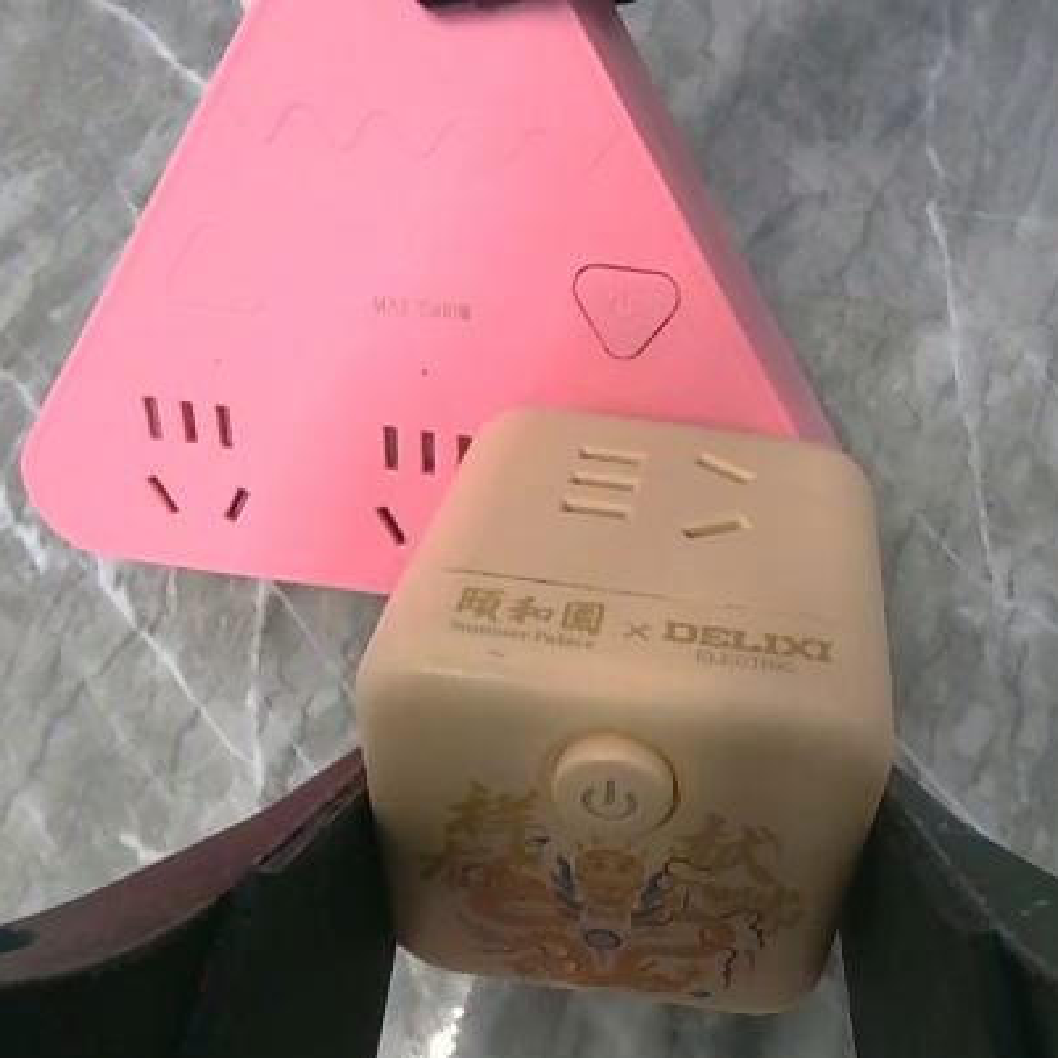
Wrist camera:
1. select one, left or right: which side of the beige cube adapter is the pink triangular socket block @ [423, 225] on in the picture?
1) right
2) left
2
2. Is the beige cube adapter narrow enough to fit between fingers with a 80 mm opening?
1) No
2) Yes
2
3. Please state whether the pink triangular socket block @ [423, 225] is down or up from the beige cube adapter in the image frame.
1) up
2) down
1
